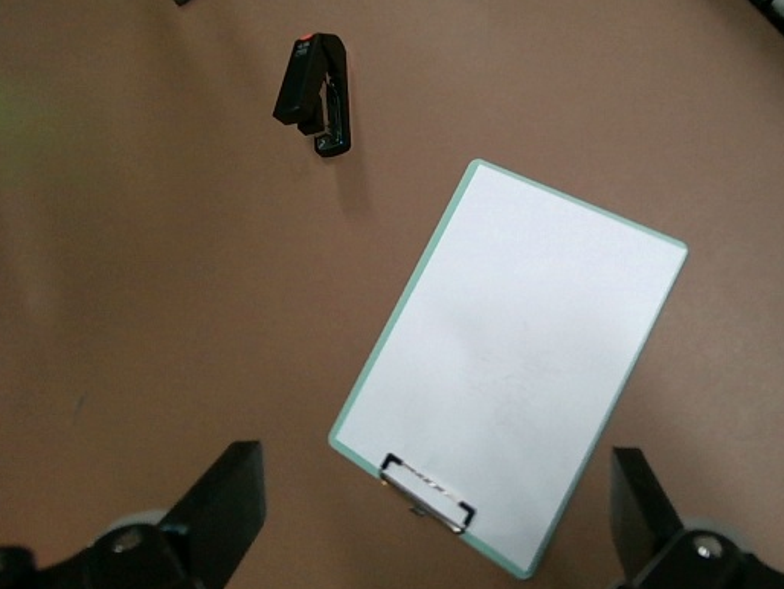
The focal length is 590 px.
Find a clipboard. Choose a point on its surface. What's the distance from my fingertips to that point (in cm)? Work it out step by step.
Where the fingertips would meet: pixel (442, 460), depth: about 16.4 cm
Clipboard: pixel (479, 406), depth: about 52.1 cm
Ahead = object depth - fingertip depth = 52.1 - 16.4 = 35.7 cm
Right of the fingertips: about 1.0 cm
Down from the fingertips: about 8.3 cm
Straight-line distance = sqrt(ahead^2 + right^2 + down^2) = sqrt(35.7^2 + 1.0^2 + 8.3^2) = 36.7 cm
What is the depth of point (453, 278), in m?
0.559
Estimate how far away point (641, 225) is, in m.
0.518
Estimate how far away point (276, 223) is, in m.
0.642
